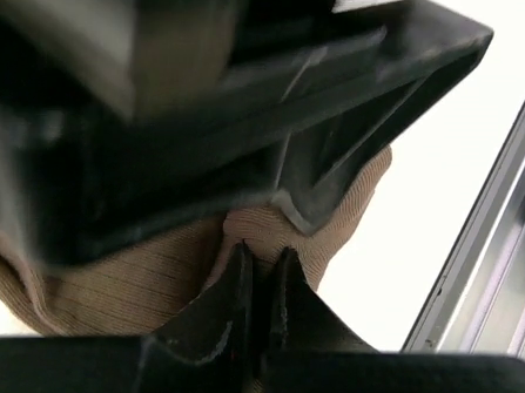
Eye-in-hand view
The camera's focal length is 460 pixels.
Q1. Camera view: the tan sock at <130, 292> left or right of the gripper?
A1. left

